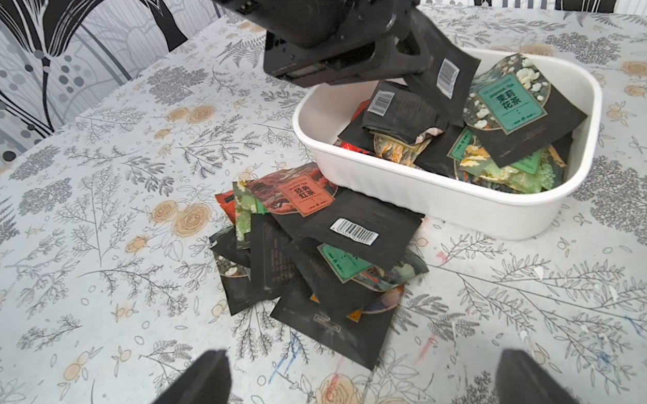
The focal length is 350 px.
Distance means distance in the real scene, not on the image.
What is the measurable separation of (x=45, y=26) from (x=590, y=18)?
0.80 m

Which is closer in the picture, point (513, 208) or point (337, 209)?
point (513, 208)

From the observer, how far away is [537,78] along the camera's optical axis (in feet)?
0.91

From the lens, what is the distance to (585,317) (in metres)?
0.22

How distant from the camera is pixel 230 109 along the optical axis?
48.6 cm

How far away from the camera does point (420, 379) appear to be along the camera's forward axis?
229mm

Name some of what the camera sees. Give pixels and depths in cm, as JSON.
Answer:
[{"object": "black tea bag", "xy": [446, 75], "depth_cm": 22.7}, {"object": "loose tea bags", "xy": [318, 247], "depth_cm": 27.7}, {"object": "storage box", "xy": [452, 194], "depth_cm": 24.2}]

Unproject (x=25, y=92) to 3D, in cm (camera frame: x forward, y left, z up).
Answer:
(58.5, 45.6, 16.1)

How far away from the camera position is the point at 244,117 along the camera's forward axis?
466 millimetres

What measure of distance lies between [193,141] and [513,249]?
1.265 ft

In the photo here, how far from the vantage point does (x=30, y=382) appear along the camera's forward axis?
312 millimetres

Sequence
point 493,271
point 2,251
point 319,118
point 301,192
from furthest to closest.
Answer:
1. point 2,251
2. point 319,118
3. point 301,192
4. point 493,271

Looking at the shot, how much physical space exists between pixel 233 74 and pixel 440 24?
0.33 m

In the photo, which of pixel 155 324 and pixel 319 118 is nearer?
pixel 155 324

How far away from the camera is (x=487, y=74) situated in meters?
0.30

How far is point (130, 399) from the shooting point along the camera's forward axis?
279mm

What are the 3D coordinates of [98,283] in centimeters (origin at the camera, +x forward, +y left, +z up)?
(35.7, 20.5, -6.8)

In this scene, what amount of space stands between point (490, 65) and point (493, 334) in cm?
22.6
